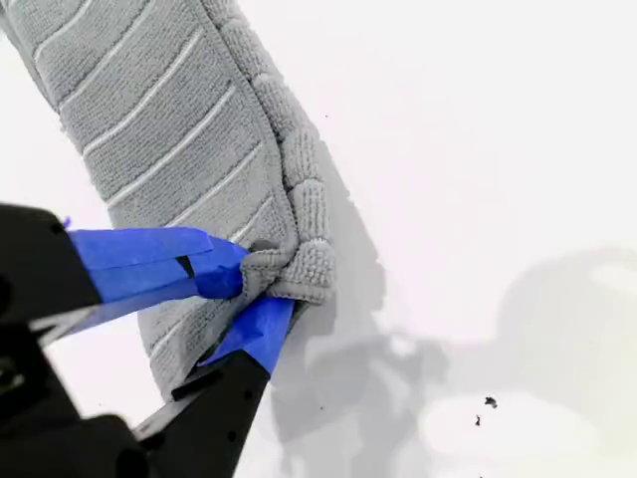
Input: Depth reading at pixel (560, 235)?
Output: 13.2 cm
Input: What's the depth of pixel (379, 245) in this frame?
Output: 16.1 cm
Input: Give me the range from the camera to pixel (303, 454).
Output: 18.7 cm
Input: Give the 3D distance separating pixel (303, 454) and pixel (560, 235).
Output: 13.1 cm
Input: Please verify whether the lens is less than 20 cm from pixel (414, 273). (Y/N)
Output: Y
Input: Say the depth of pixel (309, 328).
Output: 17.8 cm
